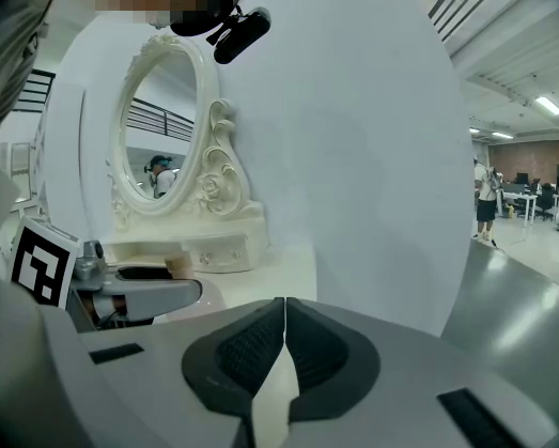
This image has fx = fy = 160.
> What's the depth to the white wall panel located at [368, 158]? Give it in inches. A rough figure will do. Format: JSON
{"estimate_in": 14}
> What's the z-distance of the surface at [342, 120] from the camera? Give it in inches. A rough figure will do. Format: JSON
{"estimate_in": 14}
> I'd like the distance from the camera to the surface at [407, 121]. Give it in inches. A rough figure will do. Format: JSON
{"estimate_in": 12}
